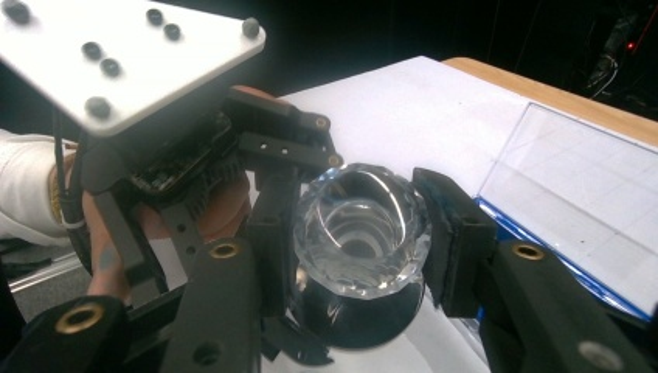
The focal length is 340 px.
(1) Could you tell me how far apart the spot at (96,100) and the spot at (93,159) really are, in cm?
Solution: ~6.2 cm
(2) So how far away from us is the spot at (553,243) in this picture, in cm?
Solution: ~25.8 cm
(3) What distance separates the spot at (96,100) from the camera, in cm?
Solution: ~8.9 cm
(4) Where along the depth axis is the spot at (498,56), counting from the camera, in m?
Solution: ~1.341 m
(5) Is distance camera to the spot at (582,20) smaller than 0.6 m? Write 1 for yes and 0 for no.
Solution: 0
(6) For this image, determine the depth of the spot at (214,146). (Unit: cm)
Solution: ~14.7 cm
